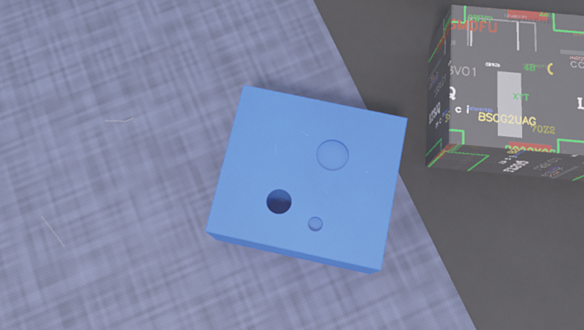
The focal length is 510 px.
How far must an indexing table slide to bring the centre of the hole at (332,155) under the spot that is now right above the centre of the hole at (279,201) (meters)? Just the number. 0.04
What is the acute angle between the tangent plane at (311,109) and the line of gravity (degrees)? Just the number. 90
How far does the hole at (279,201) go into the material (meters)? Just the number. 0.03
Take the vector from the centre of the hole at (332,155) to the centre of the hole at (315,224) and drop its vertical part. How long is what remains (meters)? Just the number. 0.04
